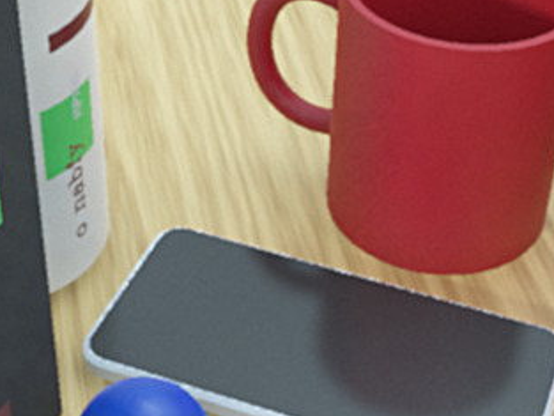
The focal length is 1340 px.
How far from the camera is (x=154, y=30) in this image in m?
0.58

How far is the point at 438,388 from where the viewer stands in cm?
41.4

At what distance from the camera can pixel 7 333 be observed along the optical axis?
0.37 meters

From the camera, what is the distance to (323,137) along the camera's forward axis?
20.64 inches

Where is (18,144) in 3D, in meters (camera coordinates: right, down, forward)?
(-0.065, -0.016, 0.339)

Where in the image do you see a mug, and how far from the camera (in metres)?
(430, 108), 0.421 metres

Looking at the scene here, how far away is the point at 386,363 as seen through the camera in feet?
1.38

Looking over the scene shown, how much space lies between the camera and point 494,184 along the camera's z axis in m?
0.44

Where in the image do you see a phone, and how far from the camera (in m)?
[337, 360], 0.423 m

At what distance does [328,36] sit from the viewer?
0.58 meters

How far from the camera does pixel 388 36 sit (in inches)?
16.27

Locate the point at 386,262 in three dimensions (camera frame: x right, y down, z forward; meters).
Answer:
(0.039, 0.019, 0.469)
